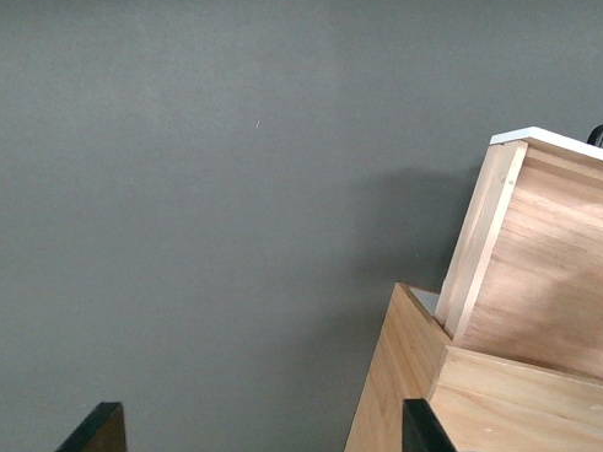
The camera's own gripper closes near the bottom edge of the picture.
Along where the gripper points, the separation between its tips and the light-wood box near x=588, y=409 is twenty-three centimetres.
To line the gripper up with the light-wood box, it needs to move twenty-six centimetres right.
